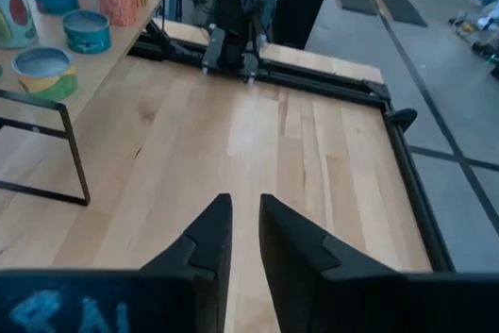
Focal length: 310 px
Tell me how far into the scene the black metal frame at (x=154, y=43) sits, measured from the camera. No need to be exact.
roughly 71 cm

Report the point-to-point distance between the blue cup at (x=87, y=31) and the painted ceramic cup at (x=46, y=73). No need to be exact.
roughly 10 cm

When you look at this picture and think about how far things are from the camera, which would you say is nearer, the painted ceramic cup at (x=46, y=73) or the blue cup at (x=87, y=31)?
the painted ceramic cup

